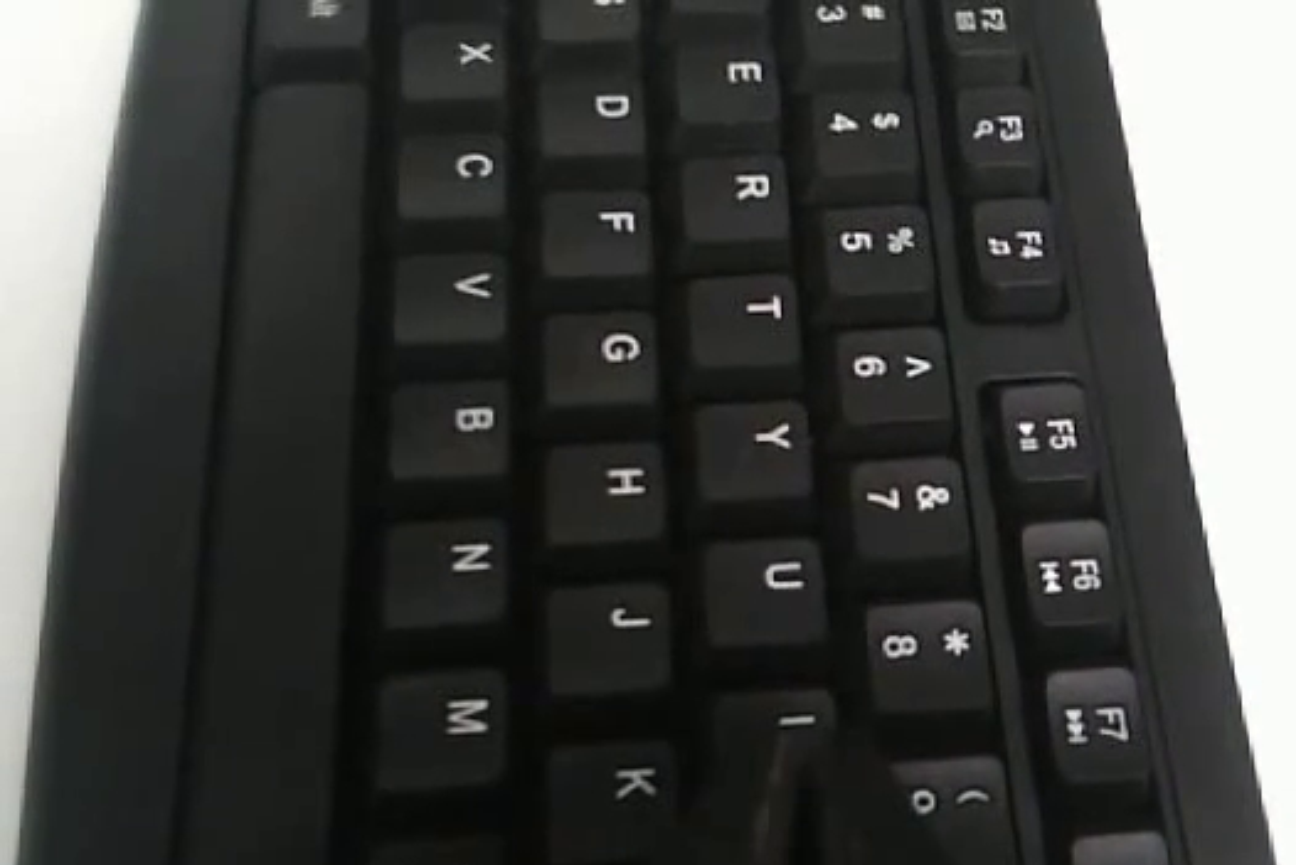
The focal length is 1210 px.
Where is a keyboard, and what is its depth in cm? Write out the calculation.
Pixel: (599, 393)
Opposite edges: (50, 591), (1213, 591)
Apparent span = 1213 - 50 = 1163 px
Physical span ≈ 14.2 cm
Distance = focal length * physical span / apparent span = 1210 * 14.2 / 1163 = 14.8 cm
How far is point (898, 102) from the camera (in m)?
0.173
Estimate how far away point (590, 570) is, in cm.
14.7
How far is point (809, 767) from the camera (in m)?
0.106
